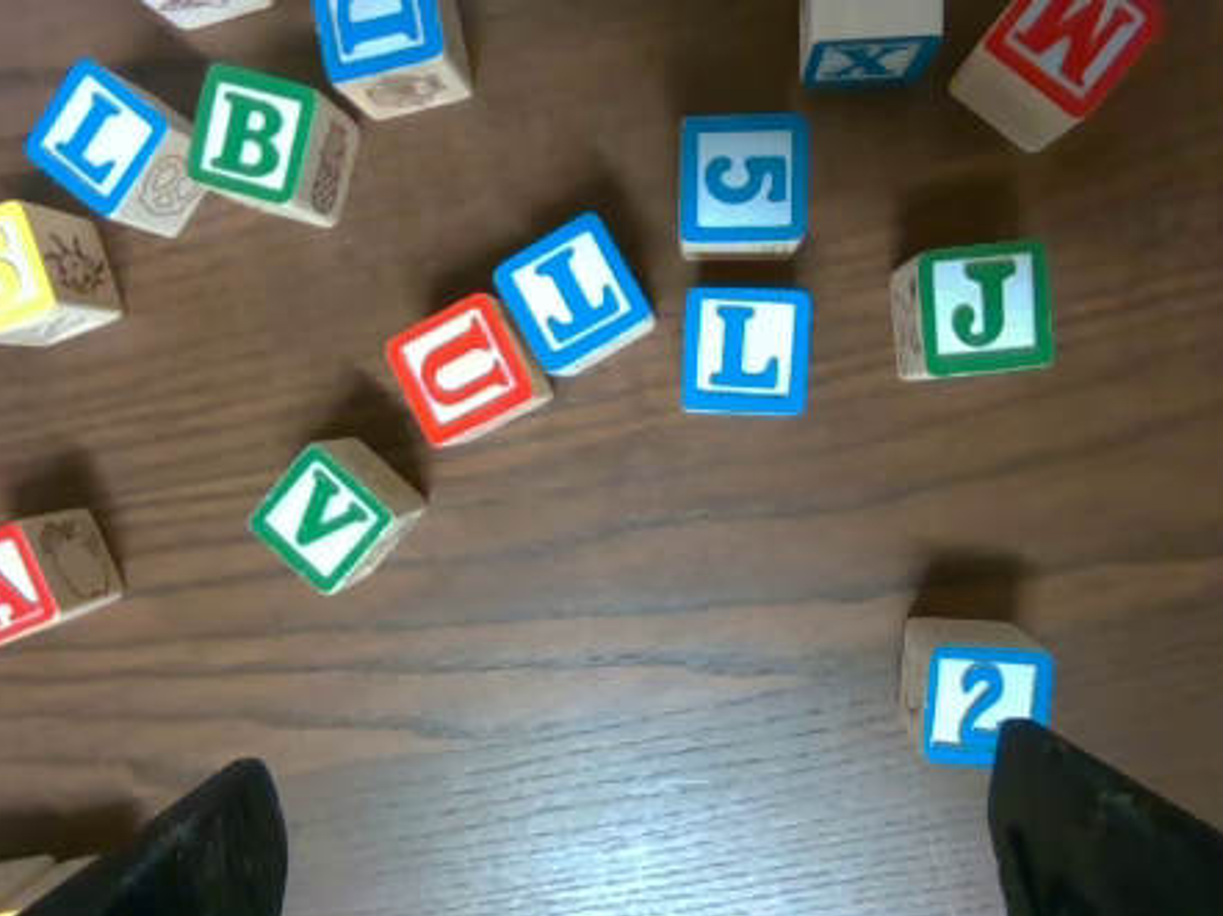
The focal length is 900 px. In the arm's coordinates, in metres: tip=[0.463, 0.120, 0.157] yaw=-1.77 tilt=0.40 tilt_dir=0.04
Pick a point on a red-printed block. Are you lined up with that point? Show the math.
Red-printed block: pixel (474, 386)
Where the gripper would land: (671, 591)
Offset right in the image: about -0.048 m
Offset up in the image: about 0.056 m
Image right, in the arm's axes = (cos(yaw), sin(yaw)) = (cos(-1.77), sin(-1.77)) = (-0.198, -0.980)
Image up, in the arm's axes = (-sin(yaw), cos(yaw)) = (0.980, -0.198)
Move = offset right * image right + offset up * image up = -0.048 * (-0.198, -0.980) + 0.056 * (0.980, -0.198) = (0.064, 0.036) m
Goal = tip + move = (0.463, 0.120) + (0.064, 0.036) = (0.527, 0.156) m
Length of the move = sqrt(0.064^2 + 0.036^2) = 0.073 m
Lined up (within 0.02 m)? 0.073 >= 0.02, so no
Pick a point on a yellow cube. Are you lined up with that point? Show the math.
Yellow cube: pixel (20, 264)
Where the gripper would land: (671, 591)
Offset right in the image: about -0.170 m
Offset up in the image: about 0.088 m
Image right, in the arm's axes = (cos(yaw), sin(yaw)) = (cos(-1.77), sin(-1.77)) = (-0.198, -0.980)
Image up, in the arm's axes = (-sin(yaw), cos(yaw)) = (0.980, -0.198)
Move = offset right * image right + offset up * image up = -0.170 * (-0.198, -0.980) + 0.088 * (0.980, -0.198) = (0.120, 0.149) m
Goal = tip + move = (0.463, 0.120) + (0.120, 0.149) = (0.583, 0.269) m
Length of the move = sqrt(0.120^2 + 0.149^2) = 0.191 m
Lined up (within 0.02 m)? 0.191 >= 0.02, so no
